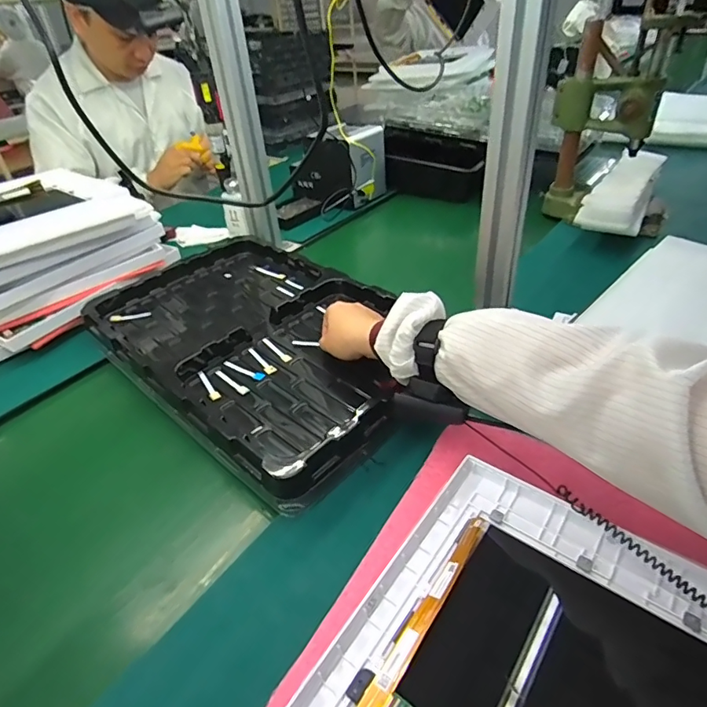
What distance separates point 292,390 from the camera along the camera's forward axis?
54.8cm

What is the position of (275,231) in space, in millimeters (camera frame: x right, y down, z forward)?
(-139, -217, 846)

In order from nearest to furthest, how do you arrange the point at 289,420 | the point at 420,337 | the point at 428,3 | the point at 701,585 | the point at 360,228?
the point at 701,585
the point at 420,337
the point at 289,420
the point at 360,228
the point at 428,3

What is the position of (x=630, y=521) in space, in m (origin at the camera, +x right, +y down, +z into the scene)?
(0.222, 0.134, 0.383)

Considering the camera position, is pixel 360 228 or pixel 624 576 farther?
pixel 360 228

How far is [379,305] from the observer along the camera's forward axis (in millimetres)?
653

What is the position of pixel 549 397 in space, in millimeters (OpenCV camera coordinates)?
(142, 32, 347)

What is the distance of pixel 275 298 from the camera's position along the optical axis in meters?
0.703

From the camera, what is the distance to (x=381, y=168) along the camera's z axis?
42.18 inches

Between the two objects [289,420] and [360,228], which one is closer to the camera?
[289,420]

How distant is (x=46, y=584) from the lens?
1.489ft

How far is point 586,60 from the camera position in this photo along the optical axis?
78.2cm

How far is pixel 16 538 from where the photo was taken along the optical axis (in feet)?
1.608

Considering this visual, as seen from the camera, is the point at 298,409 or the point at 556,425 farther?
the point at 298,409

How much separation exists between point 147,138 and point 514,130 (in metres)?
1.030

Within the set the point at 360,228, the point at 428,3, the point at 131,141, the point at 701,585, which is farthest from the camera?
the point at 428,3

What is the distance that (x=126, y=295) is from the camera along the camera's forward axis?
0.718m

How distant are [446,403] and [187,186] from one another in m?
1.168

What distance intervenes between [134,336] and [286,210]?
50.0 cm

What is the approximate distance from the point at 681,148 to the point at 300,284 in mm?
1042

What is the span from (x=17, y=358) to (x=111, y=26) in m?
0.769

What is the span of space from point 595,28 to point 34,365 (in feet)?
3.219

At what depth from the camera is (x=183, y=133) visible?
126.1 centimetres
